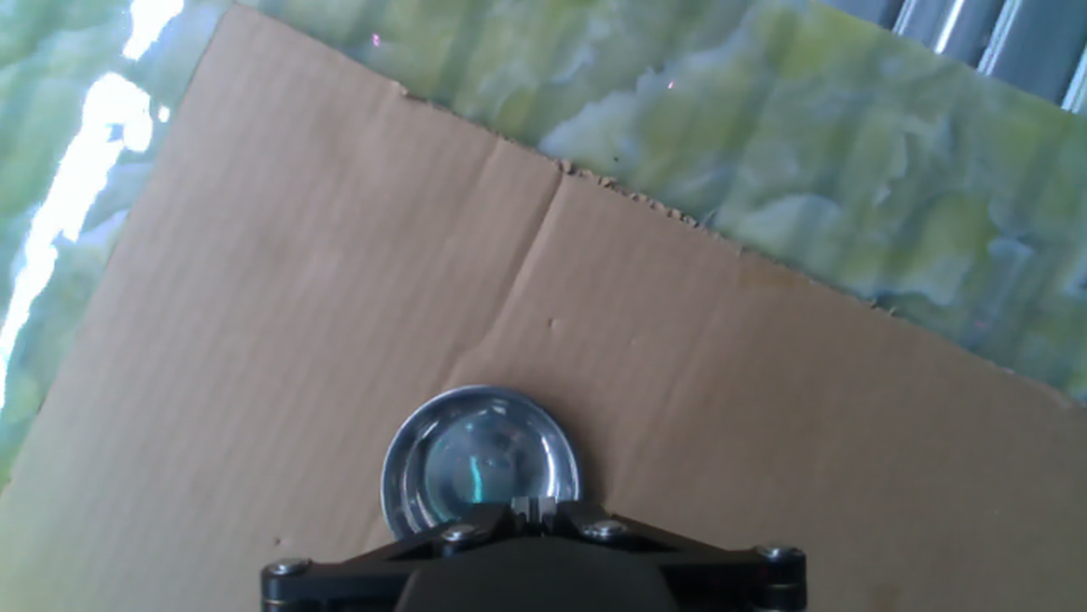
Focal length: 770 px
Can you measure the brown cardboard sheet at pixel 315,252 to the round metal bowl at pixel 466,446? 3.8 inches
